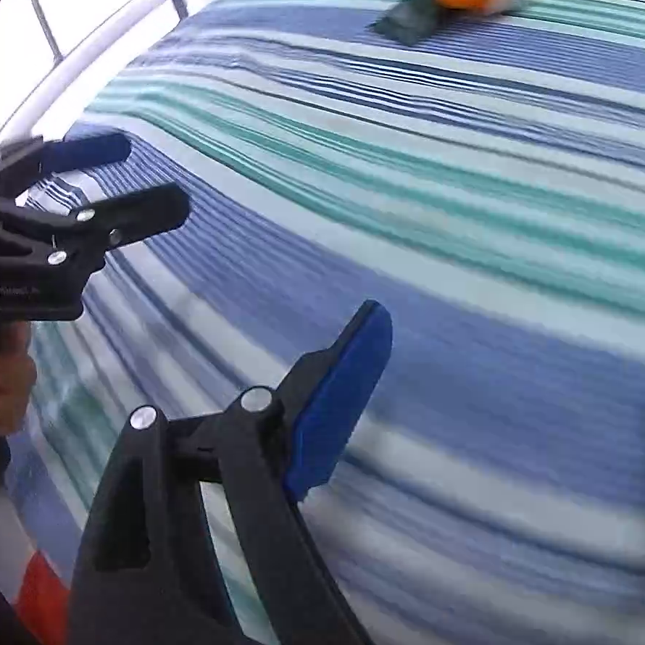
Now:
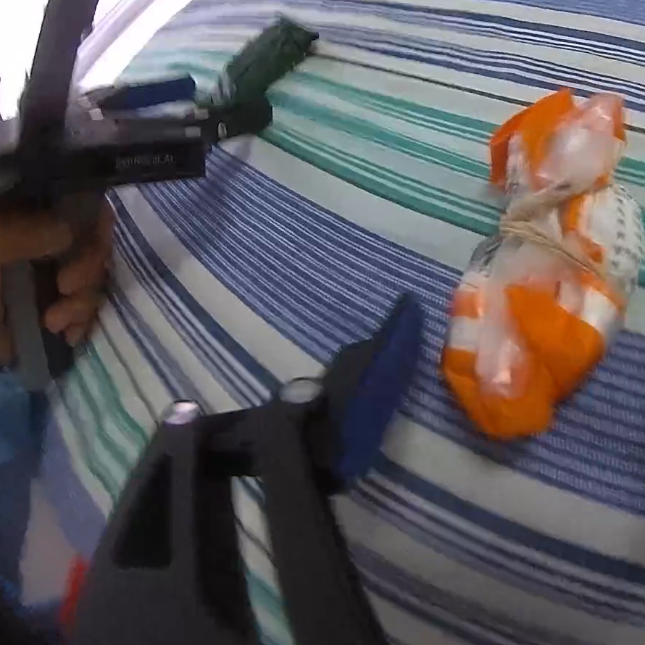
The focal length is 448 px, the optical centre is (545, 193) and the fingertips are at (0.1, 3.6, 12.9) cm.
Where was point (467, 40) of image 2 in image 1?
[399, 87]
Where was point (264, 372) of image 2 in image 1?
[236, 372]
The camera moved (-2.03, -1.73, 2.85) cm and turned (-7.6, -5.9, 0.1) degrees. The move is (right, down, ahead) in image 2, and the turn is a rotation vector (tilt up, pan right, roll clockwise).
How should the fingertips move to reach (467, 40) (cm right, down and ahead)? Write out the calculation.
In image 1: (399, 87)
Lens distortion: too large to triangulate
Estimated depth ≈ 21.9 cm
Right of the camera ≈ -4.0 cm
Down from the camera ≈ -7.8 cm
From the fingertips = (right, down, depth) - fingertips = (-4.0, -7.8, 21.9) - (0.1, 3.6, 12.9) = (-4.1, -11.4, 9.0) cm
Between the fingers? no
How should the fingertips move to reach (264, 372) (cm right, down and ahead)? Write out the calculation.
In image 1: (236, 372)
Lens distortion: too large to triangulate
Estimated depth ≈ 12.7 cm
Right of the camera ≈ -10.0 cm
Down from the camera ≈ 6.4 cm
From the fingertips = (right, down, depth) - fingertips = (-10.0, 6.4, 12.7) - (0.1, 3.6, 12.9) = (-10.1, 2.8, -0.2) cm
Between the fingers? no
